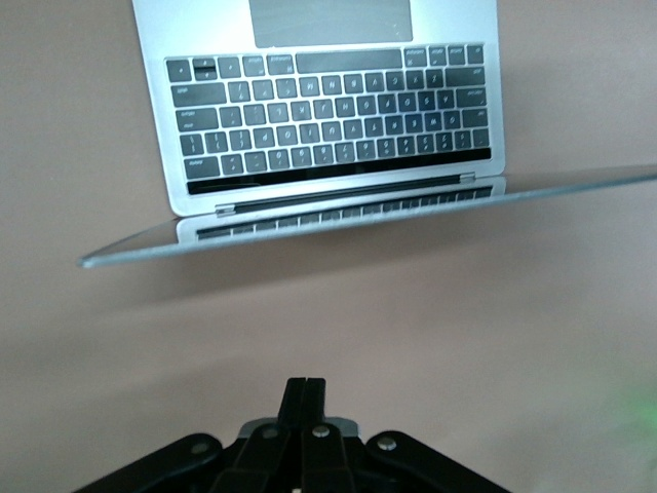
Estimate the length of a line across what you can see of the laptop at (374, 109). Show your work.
True span ≈ 30.1 cm
Edges: (153, 109), (501, 109)
Apparent span = 501 − 153 = 348 px
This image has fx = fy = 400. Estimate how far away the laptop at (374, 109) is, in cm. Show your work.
Depth = focal length × true span ÷ apparent span = 400 × 30.1 ÷ 348 = 34.6 cm
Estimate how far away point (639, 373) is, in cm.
45.8
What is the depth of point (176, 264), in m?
0.324
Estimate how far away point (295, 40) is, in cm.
31.7
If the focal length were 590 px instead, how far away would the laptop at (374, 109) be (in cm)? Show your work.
Depth = focal length × true span ÷ apparent span = 590 × 30.1 ÷ 348 = 51.0 cm
